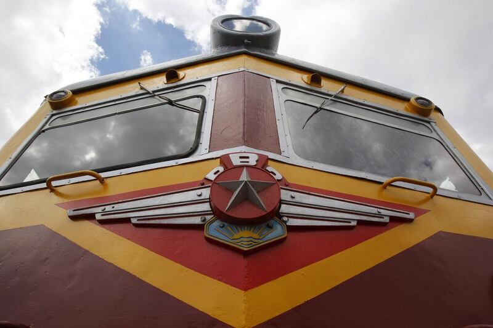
Prompt: How far is the metal wing strip at [339, 205] from me, looking through this camera (centimeters)? No need to be exact. Leave out the unit.
Response: 183

Prompt: What's the depth of the five-pointed star in this frame (centimeters)? No need to be exact. Leave out the unit.
Response: 169

Prompt: Estimate, in the real 3D scene, the distance from the five-pointed star at [245, 190] to pixel [299, 267]. Measure in centimeters. No need to be exact. Leave out the unit.
Response: 34

Prompt: Please compute the straight-line distance between the metal wing strip at [339, 205] and pixel [39, 235]. Measure in centimeters. No need to be exact. Leave out the unit.
Response: 119

